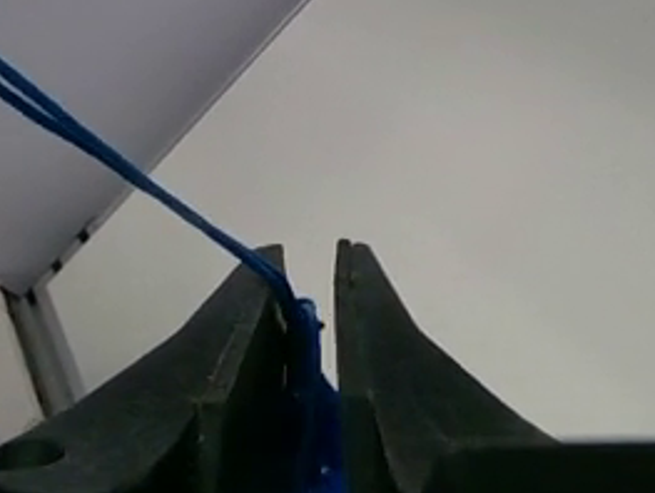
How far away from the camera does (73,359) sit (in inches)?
24.85

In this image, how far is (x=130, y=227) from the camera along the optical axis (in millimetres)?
673

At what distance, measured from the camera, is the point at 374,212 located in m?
0.524

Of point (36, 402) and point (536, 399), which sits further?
point (36, 402)

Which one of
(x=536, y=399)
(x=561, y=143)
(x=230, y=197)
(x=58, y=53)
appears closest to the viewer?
(x=536, y=399)

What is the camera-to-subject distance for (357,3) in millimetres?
644

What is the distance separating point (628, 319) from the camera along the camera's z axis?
1.296 ft

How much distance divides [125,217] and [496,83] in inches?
11.47

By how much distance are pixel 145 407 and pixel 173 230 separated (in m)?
0.554

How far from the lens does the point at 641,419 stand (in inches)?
14.58

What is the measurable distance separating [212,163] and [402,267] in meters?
0.206

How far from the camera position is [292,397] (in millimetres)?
137

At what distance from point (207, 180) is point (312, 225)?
0.118 meters

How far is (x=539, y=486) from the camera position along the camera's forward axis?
33 mm

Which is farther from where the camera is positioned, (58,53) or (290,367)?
(58,53)

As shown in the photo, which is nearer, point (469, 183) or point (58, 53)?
point (469, 183)

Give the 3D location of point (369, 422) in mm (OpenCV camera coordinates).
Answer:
(4, 15, 85)

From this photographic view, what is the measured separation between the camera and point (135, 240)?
0.658 m

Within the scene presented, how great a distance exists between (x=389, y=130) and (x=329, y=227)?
0.212 feet

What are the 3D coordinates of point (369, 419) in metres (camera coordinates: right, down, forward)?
(0.004, 0.015, 0.086)

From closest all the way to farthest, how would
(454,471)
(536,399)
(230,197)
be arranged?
(454,471) < (536,399) < (230,197)

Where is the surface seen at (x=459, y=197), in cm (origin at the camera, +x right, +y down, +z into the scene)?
(6.6, -2.5, 48.9)

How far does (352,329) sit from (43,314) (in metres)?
0.609
